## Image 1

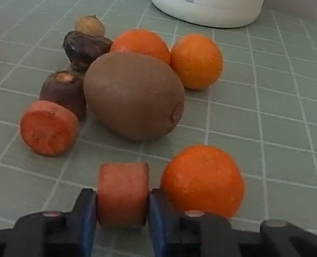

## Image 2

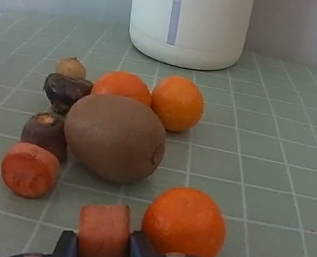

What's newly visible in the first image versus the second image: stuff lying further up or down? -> down
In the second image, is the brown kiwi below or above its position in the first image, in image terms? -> below
